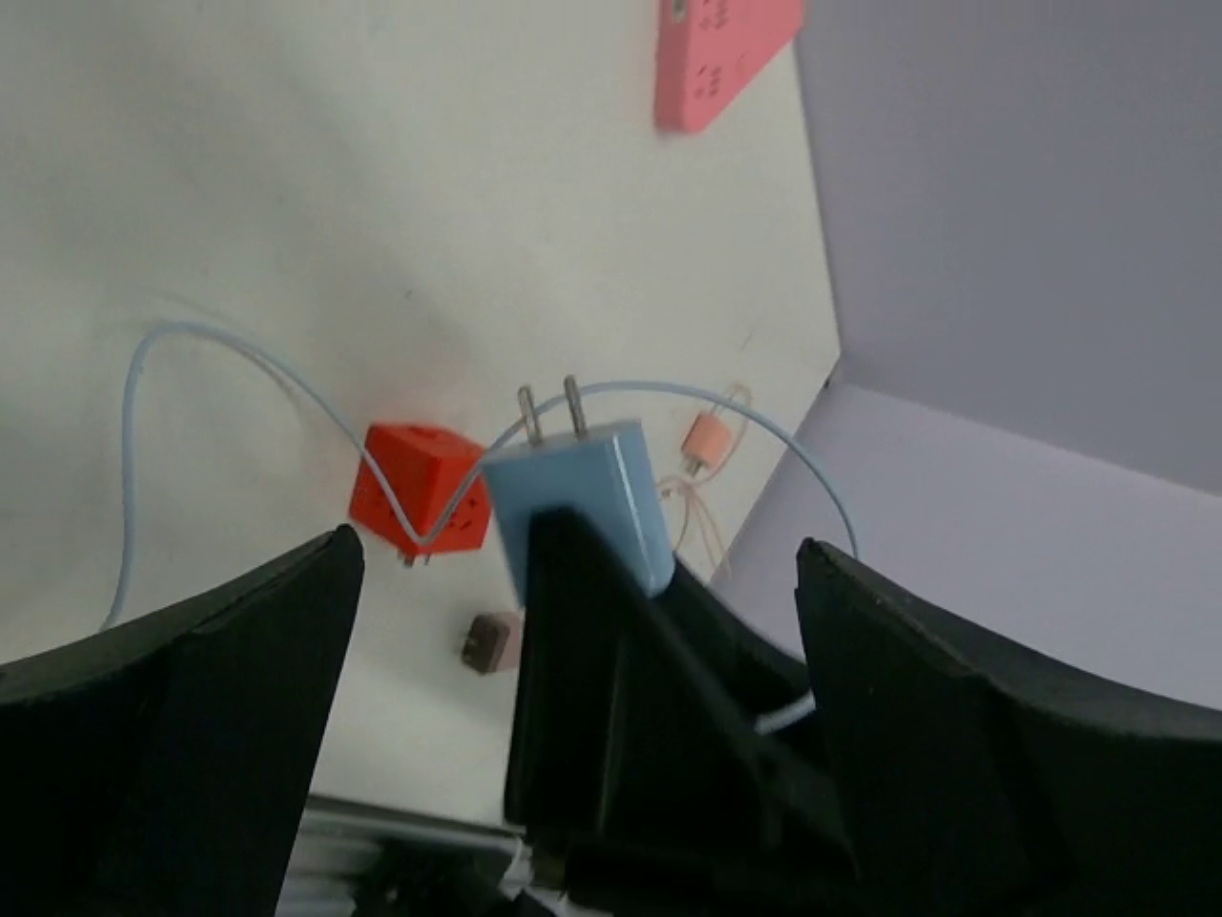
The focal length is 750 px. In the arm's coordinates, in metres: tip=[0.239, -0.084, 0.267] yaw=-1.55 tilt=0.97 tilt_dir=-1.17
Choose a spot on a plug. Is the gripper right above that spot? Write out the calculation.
Plug: pixel (592, 469)
Spot straight below the gripper: (48, 282)
Error right in the image: about 0.028 m
Error up in the image: about -0.003 m
Image right, in the arm's axes = (cos(yaw), sin(yaw)) = (cos(-1.55), sin(-1.55)) = (0.021, -1.000)
Image up, in the arm's axes = (-sin(yaw), cos(yaw)) = (1.000, 0.021)
Move = error right * image right + error up * image up = 0.028 * (0.021, -1.000) + (-0.003) * (1.000, 0.021) = (-0.002, -0.028) m
Goal = tip + move = (0.239, -0.084) + (-0.002, -0.028) = (0.237, -0.112) m
Length of the move = sqrt((-0.002)^2 + (-0.028)^2) = 0.028 m
Lined up (within 0.02 m)? 0.028 >= 0.02, so no
